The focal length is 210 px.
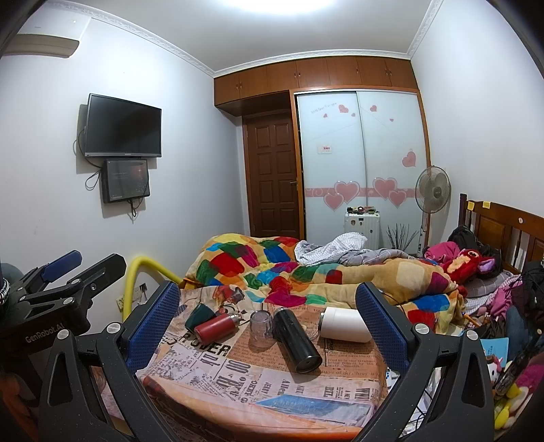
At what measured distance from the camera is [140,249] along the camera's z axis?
4.702 feet

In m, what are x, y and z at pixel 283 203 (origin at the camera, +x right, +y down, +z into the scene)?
(0.259, -0.309, 3.083)

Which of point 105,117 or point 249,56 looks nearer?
point 105,117

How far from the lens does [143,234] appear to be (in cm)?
147.2

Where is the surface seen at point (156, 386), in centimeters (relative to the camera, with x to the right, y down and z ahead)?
(-25.5, 38.1, 33.4)

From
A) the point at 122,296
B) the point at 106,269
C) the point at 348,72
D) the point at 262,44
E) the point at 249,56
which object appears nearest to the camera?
the point at 106,269

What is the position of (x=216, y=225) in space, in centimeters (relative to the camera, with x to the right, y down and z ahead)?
(-60.6, 0.9, 257.6)

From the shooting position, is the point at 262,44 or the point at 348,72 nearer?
the point at 262,44

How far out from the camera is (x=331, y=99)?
1994mm

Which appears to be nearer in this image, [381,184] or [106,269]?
[106,269]

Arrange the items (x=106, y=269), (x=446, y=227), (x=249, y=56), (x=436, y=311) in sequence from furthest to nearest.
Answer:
(x=249, y=56) → (x=446, y=227) → (x=436, y=311) → (x=106, y=269)

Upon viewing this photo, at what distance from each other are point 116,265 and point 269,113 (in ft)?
10.58

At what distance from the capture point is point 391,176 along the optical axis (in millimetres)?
1954

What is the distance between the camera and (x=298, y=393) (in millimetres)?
328

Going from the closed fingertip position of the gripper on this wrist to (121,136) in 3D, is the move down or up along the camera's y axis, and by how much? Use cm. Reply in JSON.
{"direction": "up", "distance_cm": 66.4}

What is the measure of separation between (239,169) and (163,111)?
5.554 ft

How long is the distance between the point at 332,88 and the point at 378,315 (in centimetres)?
252.2

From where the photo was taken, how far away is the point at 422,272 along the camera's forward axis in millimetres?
661

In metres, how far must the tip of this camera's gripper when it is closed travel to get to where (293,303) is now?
0.74

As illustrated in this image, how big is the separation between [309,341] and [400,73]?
108.91 inches

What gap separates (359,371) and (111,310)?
1539 mm

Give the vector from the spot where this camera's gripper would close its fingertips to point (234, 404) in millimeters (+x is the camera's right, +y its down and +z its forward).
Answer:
(-65, 331, 181)

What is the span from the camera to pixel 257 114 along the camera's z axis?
2909mm

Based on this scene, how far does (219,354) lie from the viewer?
1.520ft

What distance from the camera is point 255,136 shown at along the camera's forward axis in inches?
118.22

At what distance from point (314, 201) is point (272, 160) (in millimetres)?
1053

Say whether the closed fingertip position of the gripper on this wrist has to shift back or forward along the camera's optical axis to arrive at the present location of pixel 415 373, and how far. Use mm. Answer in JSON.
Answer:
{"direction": "back", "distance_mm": 86}
